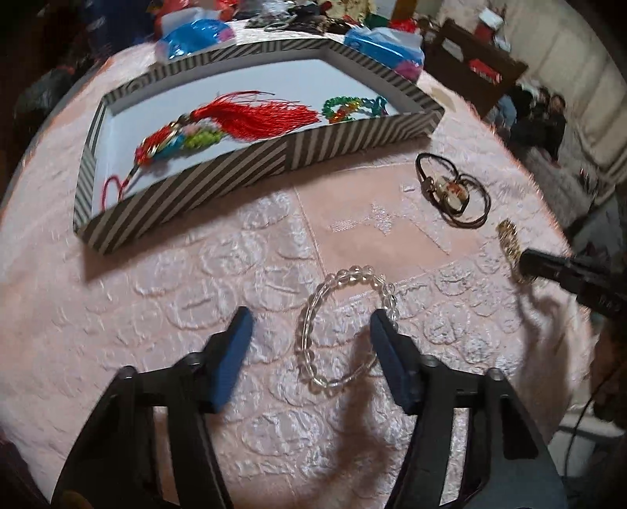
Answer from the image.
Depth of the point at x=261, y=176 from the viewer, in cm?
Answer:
15.5 centimeters or so.
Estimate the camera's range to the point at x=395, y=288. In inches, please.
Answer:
I'd estimate 5.5 inches.
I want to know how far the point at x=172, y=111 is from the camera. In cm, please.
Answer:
Roughly 19.1 centimeters.
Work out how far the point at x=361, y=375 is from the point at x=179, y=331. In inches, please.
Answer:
The distance is about 4.0 inches.
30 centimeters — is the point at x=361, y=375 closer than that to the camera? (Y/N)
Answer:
Y
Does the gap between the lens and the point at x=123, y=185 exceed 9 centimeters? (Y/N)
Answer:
Y
